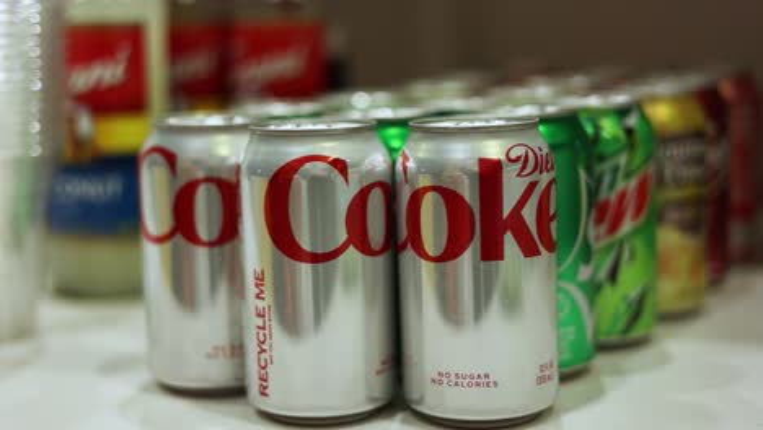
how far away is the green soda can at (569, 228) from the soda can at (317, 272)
approximately 12.9 cm
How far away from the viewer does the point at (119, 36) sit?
approximately 98.7 cm
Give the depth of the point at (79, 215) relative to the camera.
approximately 102.0 cm
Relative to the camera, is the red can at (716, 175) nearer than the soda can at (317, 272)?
no
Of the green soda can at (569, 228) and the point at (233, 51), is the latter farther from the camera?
yes
